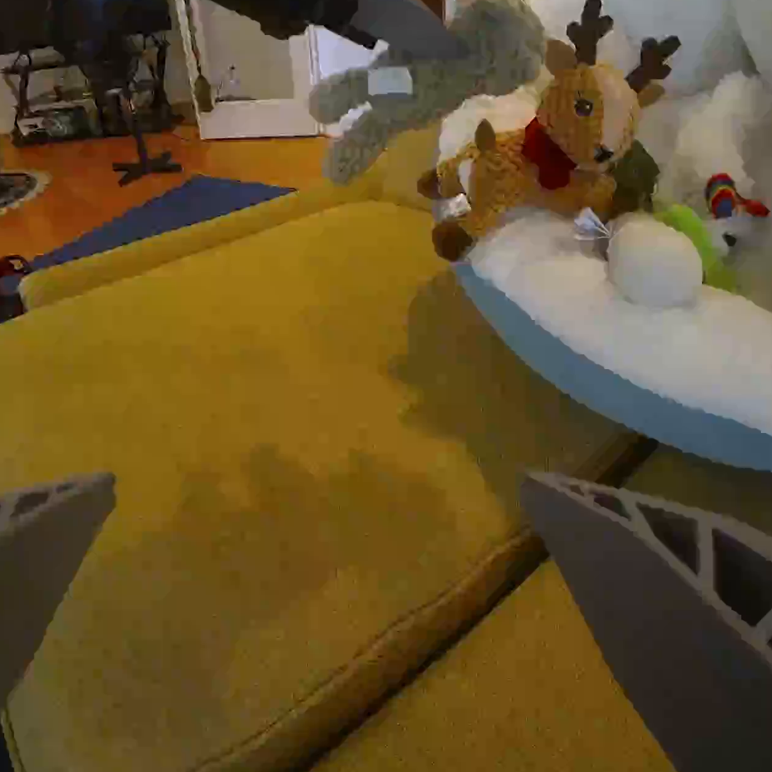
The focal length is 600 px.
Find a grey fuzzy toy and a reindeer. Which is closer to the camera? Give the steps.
Grey fuzzy toy: at (500, 31), depth ~ 31.4 cm
Reindeer: at (554, 166), depth ~ 41.3 cm
Depths: 31.4 < 41.3
Answer: grey fuzzy toy
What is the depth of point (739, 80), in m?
0.446
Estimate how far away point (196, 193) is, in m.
2.896
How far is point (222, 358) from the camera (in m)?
0.560
